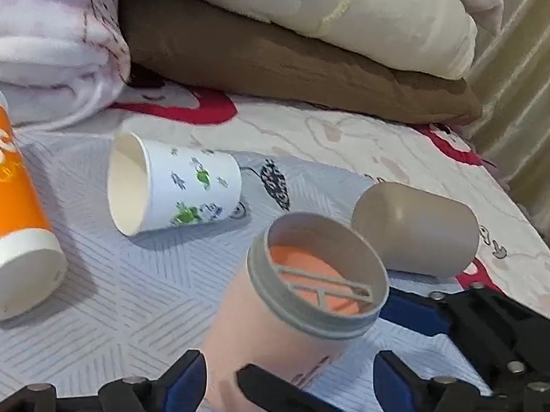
Two claims: the beige cap @ (x=415, y=236) is to the left of the pink shaker cup @ (x=280, y=330), or the beige cap @ (x=415, y=236) is to the right of the pink shaker cup @ (x=280, y=330), from the camera's view. Which direction appears in the false claim: left or right?
(A) right (B) left
Answer: B
On a mirror-reversed display of this view, which side of the pink shaker cup @ (x=280, y=330) would the beige cap @ (x=415, y=236) show up on, left or right?
(A) right (B) left
Answer: B
Moving the white patterned paper cup @ (x=175, y=184) the greatest distance sideways to touch a side border, which border, left or right, would it touch?
(A) left (B) right
Answer: B
Subtracting the camera distance of the beige cap @ (x=415, y=236) from that of the pink shaker cup @ (x=280, y=330), is the result positive or negative?
(A) negative (B) positive
Answer: A
Would someone who claims the white patterned paper cup @ (x=175, y=184) lies left of the image centre be mistaken?
(A) yes (B) no
Answer: B
